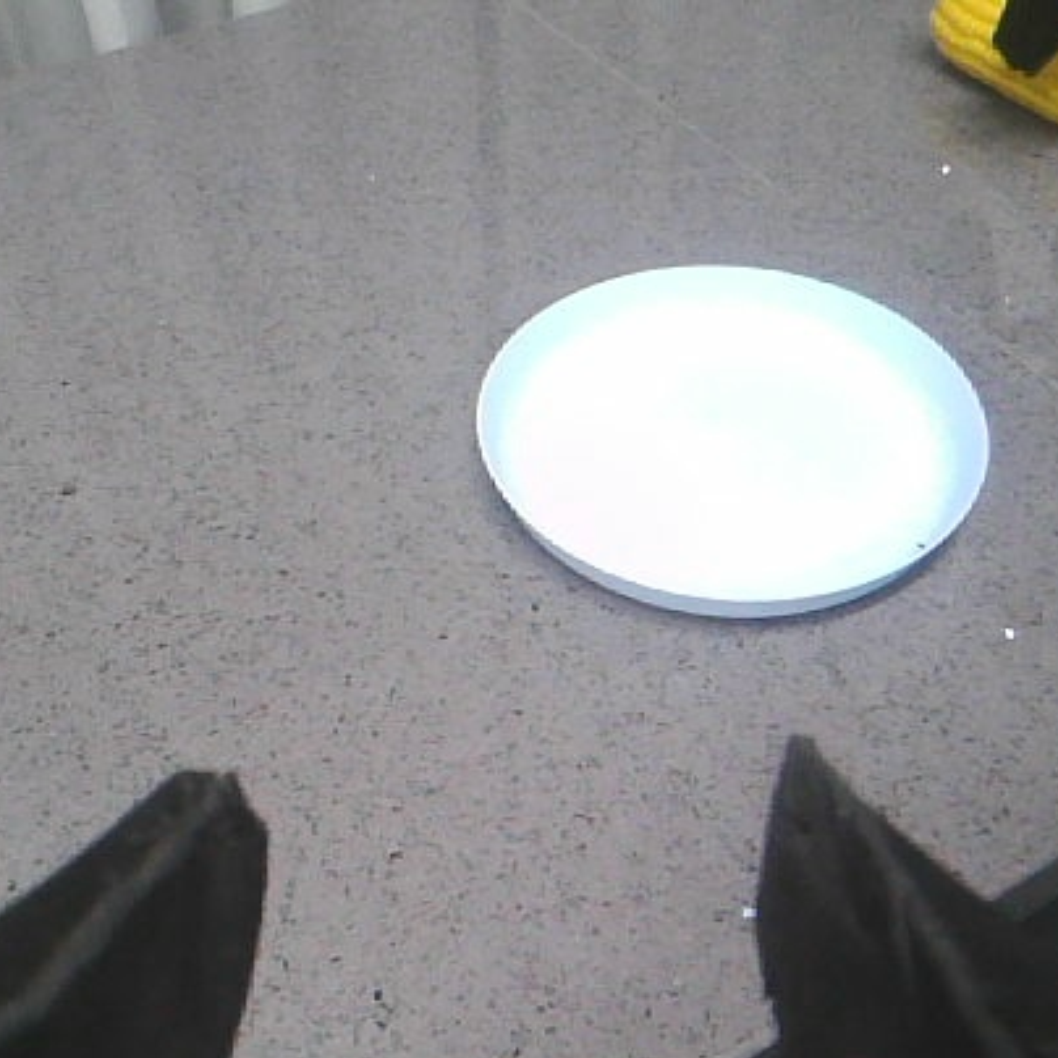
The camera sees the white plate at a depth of forty-eight centimetres.
